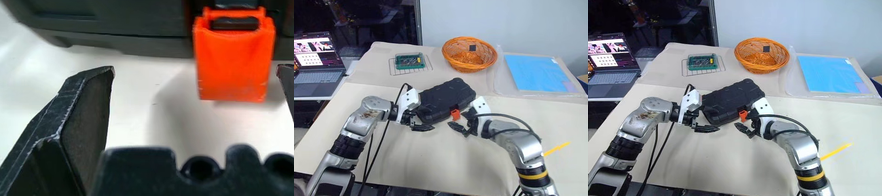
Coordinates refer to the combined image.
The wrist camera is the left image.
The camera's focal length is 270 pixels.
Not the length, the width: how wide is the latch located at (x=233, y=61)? 2.9 cm
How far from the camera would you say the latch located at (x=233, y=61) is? 10.1 cm
